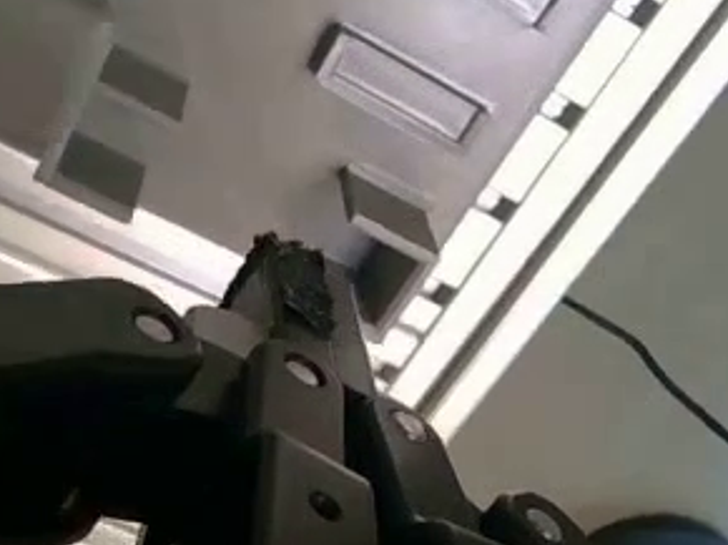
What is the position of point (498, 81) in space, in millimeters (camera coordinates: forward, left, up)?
(335, -43, 62)

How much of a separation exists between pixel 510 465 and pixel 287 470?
4.612ft

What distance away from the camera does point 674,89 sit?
0.353m

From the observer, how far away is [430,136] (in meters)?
0.334

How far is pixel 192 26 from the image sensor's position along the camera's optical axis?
0.317 meters

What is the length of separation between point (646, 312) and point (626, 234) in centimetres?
12.2

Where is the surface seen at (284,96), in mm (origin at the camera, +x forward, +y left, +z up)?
(330, 27, 57)

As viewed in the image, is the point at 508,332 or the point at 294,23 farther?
the point at 508,332

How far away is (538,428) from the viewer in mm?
1427

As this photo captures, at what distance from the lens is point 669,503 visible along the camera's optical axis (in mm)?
1521

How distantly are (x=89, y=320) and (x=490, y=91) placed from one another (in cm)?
25.3

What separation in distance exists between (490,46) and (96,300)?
0.245m

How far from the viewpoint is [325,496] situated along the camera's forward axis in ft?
0.304

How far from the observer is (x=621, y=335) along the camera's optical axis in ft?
4.429

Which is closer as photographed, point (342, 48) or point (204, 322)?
point (204, 322)

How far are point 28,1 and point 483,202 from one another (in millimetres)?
217

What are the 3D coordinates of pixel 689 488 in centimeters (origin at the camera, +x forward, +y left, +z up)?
(151.1, -48.1, -32.3)

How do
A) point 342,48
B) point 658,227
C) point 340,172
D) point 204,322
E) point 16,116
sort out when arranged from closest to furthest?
point 204,322, point 16,116, point 342,48, point 340,172, point 658,227

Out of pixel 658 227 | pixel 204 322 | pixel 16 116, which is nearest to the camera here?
pixel 204 322

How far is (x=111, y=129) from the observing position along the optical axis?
329 millimetres

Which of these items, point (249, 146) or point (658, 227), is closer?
point (249, 146)

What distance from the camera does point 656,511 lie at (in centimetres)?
152.7

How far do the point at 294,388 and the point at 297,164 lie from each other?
23.5cm
